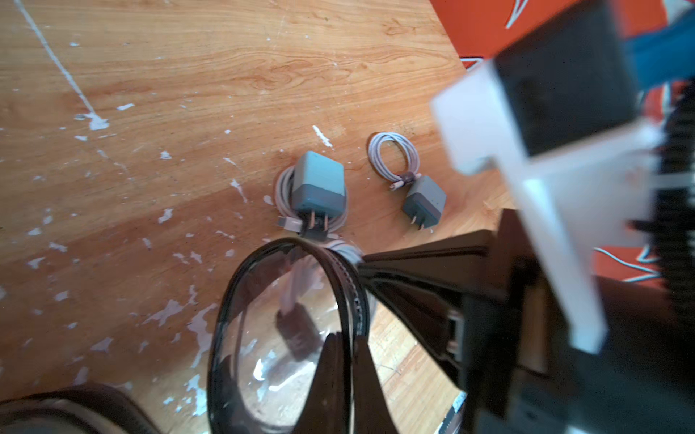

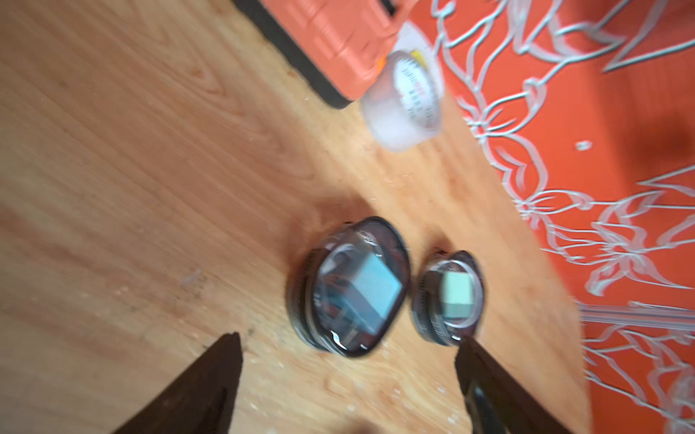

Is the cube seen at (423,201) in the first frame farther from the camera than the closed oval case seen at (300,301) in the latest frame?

yes

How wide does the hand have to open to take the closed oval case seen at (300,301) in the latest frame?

about 8.3 cm

